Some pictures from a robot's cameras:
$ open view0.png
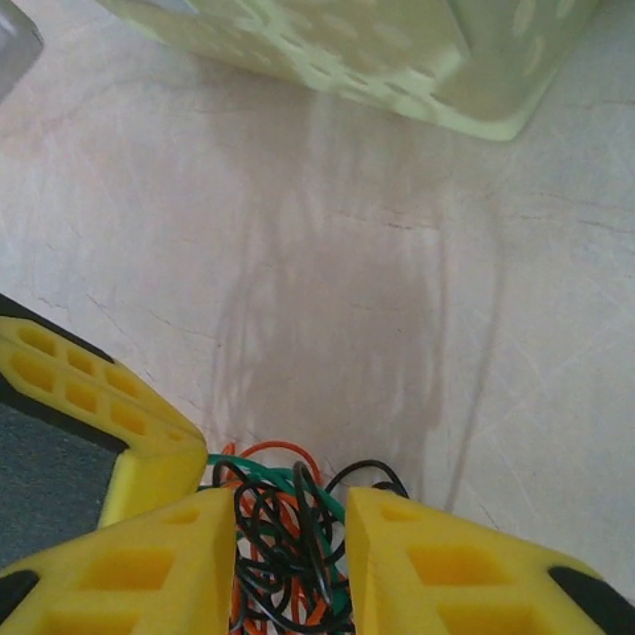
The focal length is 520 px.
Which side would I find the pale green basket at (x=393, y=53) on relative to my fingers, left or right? right
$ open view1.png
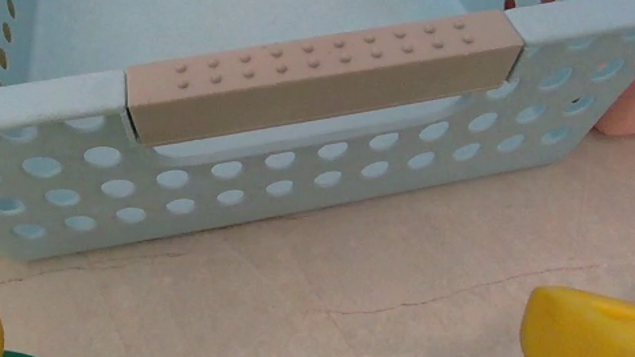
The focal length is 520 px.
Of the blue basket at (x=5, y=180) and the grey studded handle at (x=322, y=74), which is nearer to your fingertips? the grey studded handle
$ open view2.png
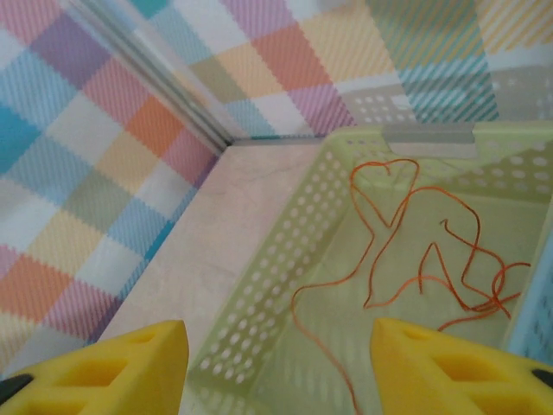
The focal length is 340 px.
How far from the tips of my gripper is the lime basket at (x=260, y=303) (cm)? around 24.7 cm
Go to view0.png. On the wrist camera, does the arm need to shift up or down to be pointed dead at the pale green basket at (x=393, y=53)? up
